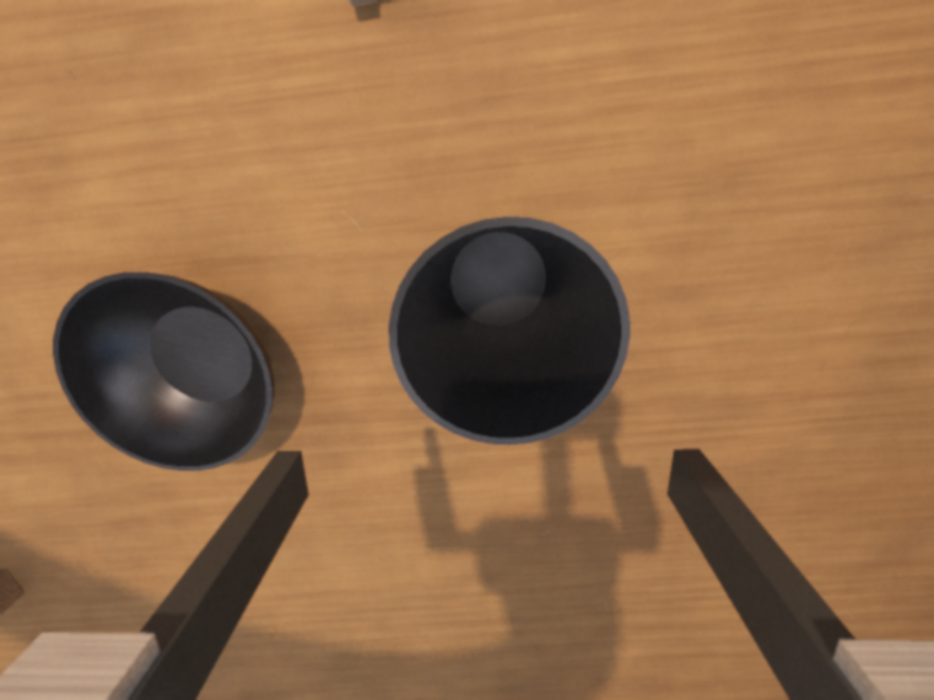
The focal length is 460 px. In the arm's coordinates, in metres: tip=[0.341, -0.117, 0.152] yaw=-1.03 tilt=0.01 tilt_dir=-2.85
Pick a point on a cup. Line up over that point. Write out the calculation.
Cup: pixel (510, 330)
Spot straight below the gripper: (483, 306)
Offset right in the image ≈ 0.015 m
Offset up in the image ≈ -0.011 m
Image right, in the arm's axes = (cos(yaw), sin(yaw)) = (cos(-1.03), sin(-1.03)) = (0.515, -0.857)
Image up, in the arm's axes = (-sin(yaw), cos(yaw)) = (0.857, 0.515)
Move = offset right × image right + offset up × image up = 0.015 × (0.515, -0.857) + (-0.011) × (0.857, 0.515) = (-0.002, -0.019) m
Target = tip + move = (0.341, -0.117) + (-0.002, -0.019) = (0.339, -0.136) m
Length of the move = √((-0.002)² + (-0.019)²) = 0.019 m
Lined up already (within 0.02 m)? 0.019 < 0.02, so yes
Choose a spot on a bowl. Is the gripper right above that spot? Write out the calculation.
Bowl: pixel (164, 369)
Spot straight below the gripper: (483, 306)
Offset right in the image ≈ -0.200 m
Offset up in the image ≈ -0.036 m
Image right, in the arm's axes = (cos(yaw), sin(yaw)) = (cos(-1.03), sin(-1.03)) = (0.515, -0.857)
Image up, in the arm's axes = (-sin(yaw), cos(yaw)) = (0.857, 0.515)
Move = offset right × image right + offset up × image up = -0.200 × (0.515, -0.857) + (-0.036) × (0.857, 0.515) = (-0.134, 0.153) m
Target = tip + move = (0.341, -0.117) + (-0.134, 0.153) = (0.207, 0.036) m
Length of the move = √((-0.134)² + 0.153²) = 0.203 m
Lined up (within 0.02 m)? 0.203 ≥ 0.02, so no
